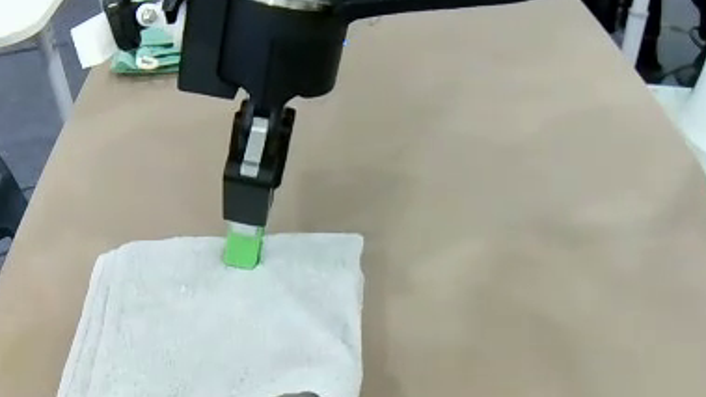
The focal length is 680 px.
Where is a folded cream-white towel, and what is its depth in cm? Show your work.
Position in the image: (213, 342)
Edges: (69, 355), (359, 348)
Span in pixels = √((359 - 69)² + (355 - 348)²) = 290 px
Physical span ≈ 19.0 cm
Depth = focal length · physical span / span in pixels = 680 · 19.0 / 290 = 44.6 cm
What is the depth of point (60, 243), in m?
0.51
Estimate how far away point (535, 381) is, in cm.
40.1
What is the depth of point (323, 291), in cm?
44.8
